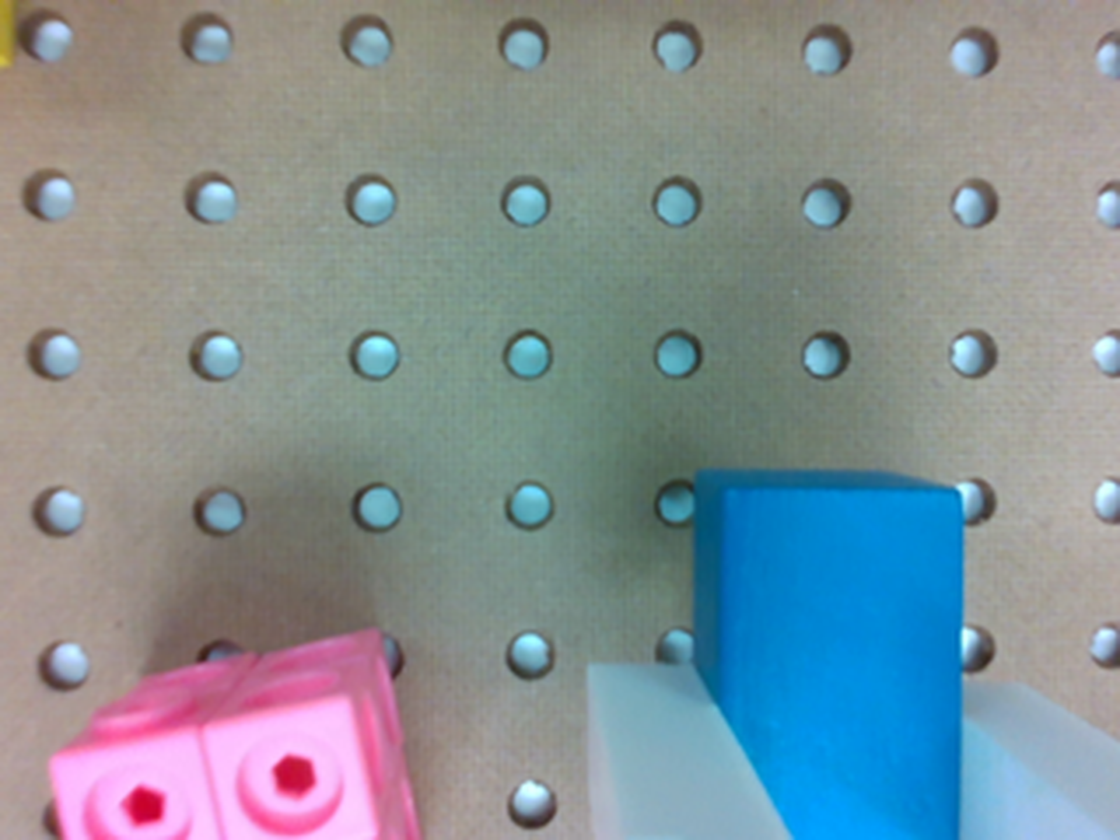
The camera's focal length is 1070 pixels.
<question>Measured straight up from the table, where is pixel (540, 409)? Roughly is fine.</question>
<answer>approx. 0 cm</answer>
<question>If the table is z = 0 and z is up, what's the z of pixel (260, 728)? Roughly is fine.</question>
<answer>approx. 4 cm</answer>
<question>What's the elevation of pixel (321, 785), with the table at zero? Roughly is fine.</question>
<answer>approx. 4 cm</answer>
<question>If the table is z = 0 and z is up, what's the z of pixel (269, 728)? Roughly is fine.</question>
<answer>approx. 4 cm</answer>
